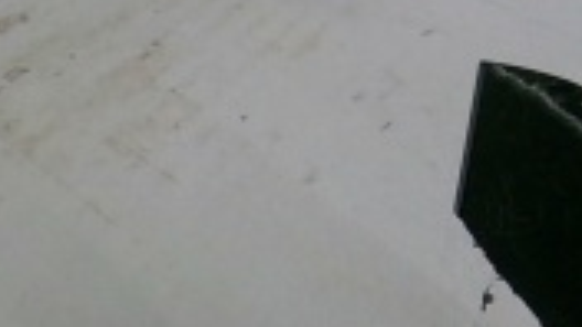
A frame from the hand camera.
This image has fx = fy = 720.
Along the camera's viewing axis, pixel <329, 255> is 19.9 centimeters out.
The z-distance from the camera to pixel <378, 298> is 19.1 centimeters.
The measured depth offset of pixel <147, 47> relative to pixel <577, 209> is 15.9 centimeters.
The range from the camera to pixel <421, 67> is 25.0 centimeters.
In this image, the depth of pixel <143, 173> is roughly 21.4 centimeters.
